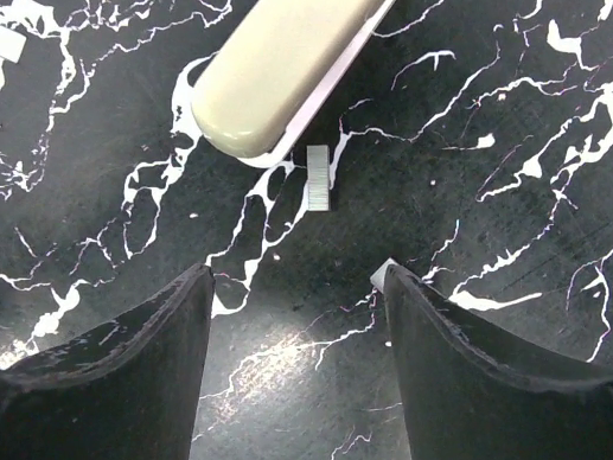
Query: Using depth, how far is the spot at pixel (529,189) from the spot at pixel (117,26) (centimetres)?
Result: Around 18.3 centimetres, point to point.
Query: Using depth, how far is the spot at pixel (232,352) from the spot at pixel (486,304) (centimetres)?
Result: Around 10.8 centimetres, point to point.
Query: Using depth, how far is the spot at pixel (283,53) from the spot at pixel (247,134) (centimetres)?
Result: Around 2.7 centimetres, point to point.
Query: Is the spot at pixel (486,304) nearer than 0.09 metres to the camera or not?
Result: no
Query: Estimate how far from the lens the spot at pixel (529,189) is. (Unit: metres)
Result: That's 0.183 metres.
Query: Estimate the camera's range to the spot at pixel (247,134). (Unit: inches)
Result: Close to 5.4 inches.
